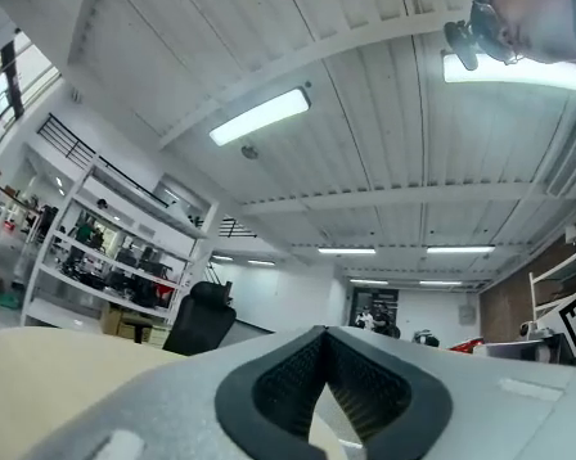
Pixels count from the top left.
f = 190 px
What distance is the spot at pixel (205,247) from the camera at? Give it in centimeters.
Maybe 319.2 centimeters.
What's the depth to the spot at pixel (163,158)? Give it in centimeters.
Around 273.7 centimeters.
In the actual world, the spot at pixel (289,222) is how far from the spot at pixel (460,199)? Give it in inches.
About 123.5 inches apart.
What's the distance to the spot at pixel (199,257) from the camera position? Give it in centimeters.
Approximately 308.8 centimeters.
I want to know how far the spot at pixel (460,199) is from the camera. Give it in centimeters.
It's 178.8 centimeters away.
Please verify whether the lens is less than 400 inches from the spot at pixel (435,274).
Yep
